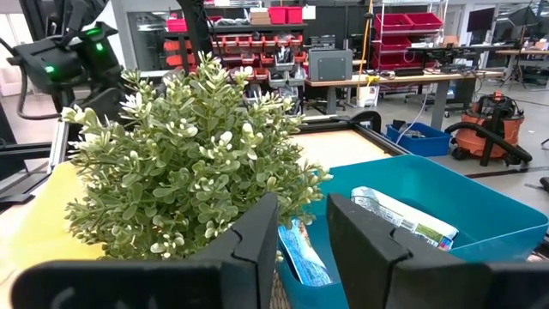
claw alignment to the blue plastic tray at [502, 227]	right: 236 millimetres; down: 122 millimetres
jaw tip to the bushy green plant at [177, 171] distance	88 millimetres
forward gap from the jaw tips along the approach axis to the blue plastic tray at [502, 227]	157 millimetres
